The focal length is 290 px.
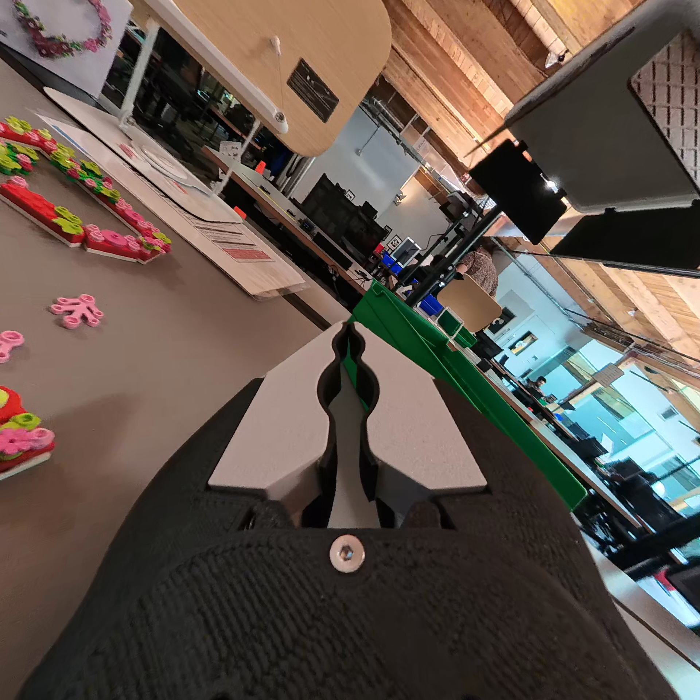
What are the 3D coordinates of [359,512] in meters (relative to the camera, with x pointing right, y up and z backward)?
(0.007, -0.117, -0.212)

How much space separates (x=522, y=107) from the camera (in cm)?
37.4

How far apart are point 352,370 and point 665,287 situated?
6.58 metres

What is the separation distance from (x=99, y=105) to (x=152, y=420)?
0.58 meters

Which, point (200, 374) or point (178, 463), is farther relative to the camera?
point (200, 374)

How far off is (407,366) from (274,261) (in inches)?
17.40

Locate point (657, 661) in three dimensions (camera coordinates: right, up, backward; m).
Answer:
(0.504, -0.511, -0.481)

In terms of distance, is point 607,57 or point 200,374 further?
point 607,57

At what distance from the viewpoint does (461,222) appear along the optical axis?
4.948 feet

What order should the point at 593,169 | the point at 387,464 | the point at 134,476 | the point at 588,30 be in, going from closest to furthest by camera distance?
1. the point at 387,464
2. the point at 134,476
3. the point at 593,169
4. the point at 588,30

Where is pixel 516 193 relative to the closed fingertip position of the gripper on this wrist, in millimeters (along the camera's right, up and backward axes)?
(276, 247, -334)

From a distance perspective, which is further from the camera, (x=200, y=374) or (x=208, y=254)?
(x=208, y=254)

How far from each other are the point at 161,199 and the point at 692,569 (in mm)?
1726

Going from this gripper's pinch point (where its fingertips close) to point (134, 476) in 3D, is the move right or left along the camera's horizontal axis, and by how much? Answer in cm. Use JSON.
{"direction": "left", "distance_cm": 9.6}

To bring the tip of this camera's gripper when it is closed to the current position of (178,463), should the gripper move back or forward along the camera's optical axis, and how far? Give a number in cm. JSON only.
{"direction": "back", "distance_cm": 8.3}

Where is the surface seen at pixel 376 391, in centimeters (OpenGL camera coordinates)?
(0.8, -1.3, -9.3)

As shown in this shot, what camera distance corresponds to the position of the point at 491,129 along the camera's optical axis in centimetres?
461.6

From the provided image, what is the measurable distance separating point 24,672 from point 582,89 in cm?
53.6

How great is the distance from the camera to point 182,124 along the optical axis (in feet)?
14.13

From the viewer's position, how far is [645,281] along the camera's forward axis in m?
4.92

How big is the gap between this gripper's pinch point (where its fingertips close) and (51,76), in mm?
595

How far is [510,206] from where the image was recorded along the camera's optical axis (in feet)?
1.63

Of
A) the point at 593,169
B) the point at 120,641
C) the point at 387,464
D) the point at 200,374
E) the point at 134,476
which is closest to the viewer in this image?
the point at 120,641

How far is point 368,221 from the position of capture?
3205mm

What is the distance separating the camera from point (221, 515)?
0.06 m

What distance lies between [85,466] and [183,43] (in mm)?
497

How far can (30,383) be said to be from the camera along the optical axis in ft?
0.43
